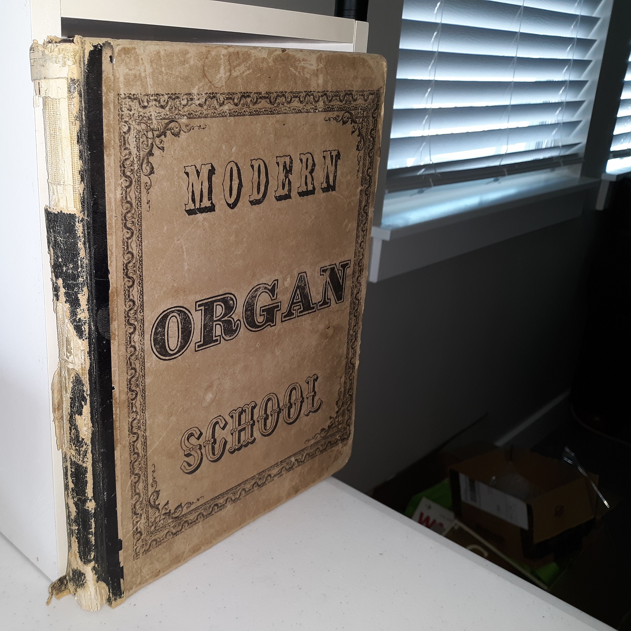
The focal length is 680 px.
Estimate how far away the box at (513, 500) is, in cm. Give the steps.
Opposite edges: (453, 506), (594, 506)
Physical size: about 28.9 cm
Size in the image = 594 - 453 = 141 px
Depth = focal length * physical size / size in the image = 680 * 28.9 / 141 = 139.4 cm
